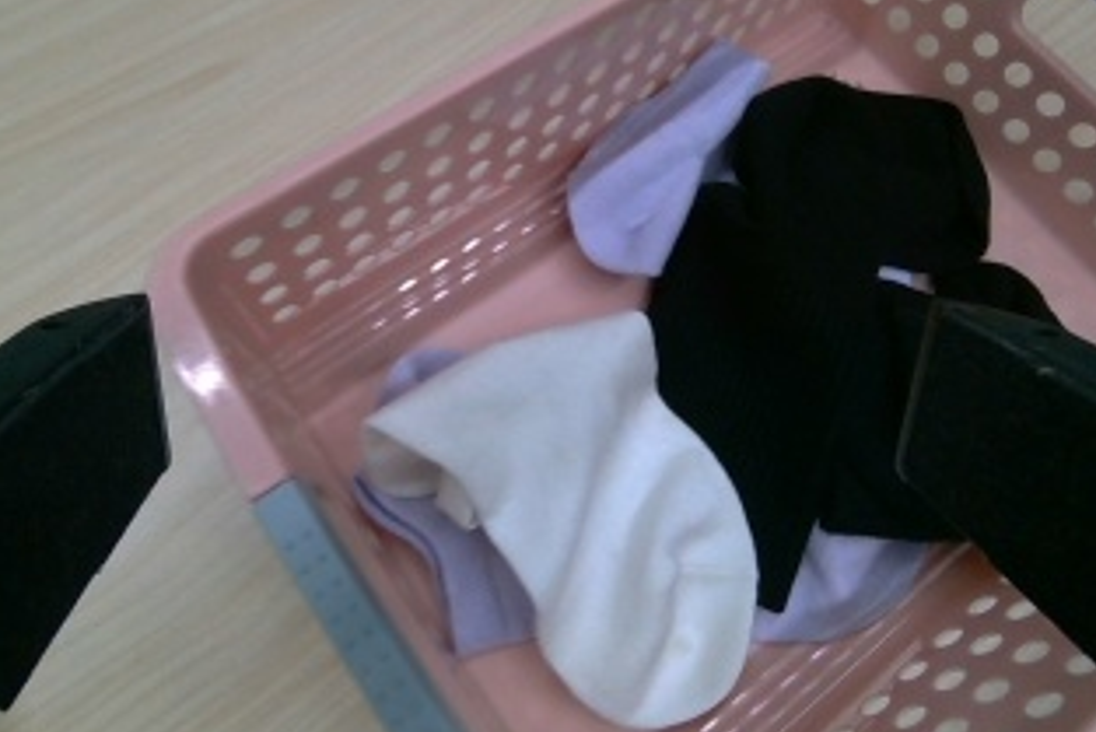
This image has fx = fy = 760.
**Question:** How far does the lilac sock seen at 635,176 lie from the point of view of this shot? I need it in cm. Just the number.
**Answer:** 26.1

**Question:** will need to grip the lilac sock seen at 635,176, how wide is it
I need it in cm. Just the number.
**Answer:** 3.6

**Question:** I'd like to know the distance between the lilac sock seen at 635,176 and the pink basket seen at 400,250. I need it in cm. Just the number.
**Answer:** 8.4

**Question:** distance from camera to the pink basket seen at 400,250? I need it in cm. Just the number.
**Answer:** 25.5

